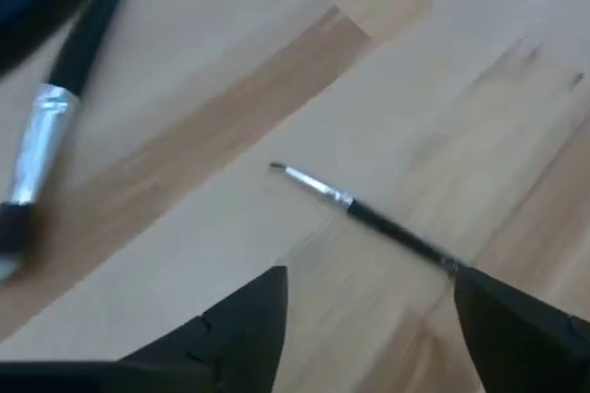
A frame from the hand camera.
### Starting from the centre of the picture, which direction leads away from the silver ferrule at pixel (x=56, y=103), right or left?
right

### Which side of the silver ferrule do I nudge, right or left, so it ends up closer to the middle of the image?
left

